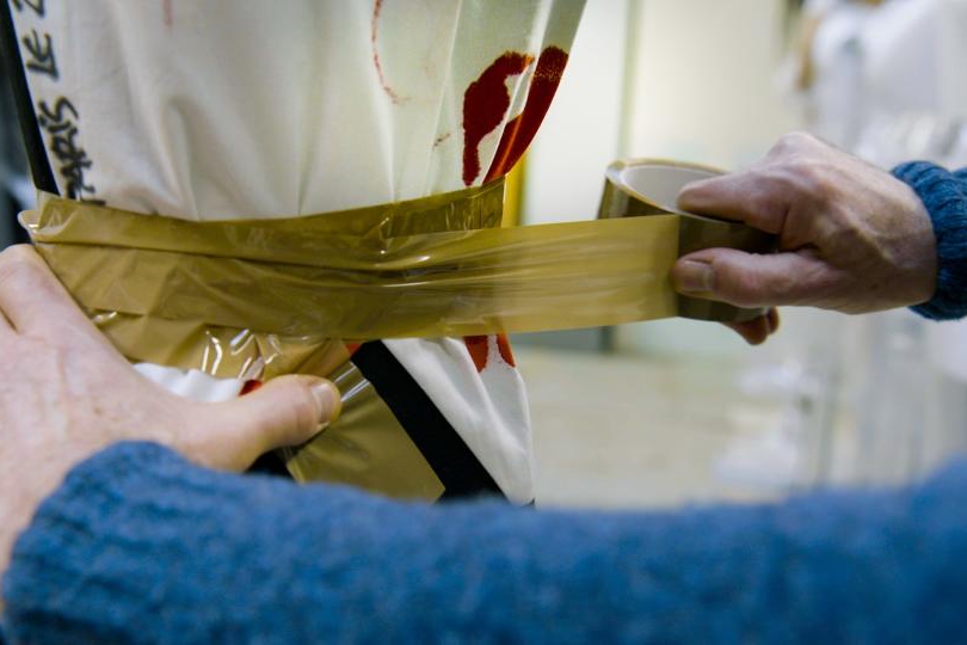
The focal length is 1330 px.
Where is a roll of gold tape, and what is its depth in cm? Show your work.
Location: (693, 228)
Edges: (623, 161), (767, 312)
Span in pixels = sqrt((767 - 623)^2 + (312 - 161)^2) = 209 px
True span: about 9.0 cm
Distance = focal length * true span / span in pixels = 1330 * 9.0 / 209 = 57.3 cm
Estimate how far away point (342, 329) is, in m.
0.516
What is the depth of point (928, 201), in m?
0.612
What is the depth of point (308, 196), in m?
0.503
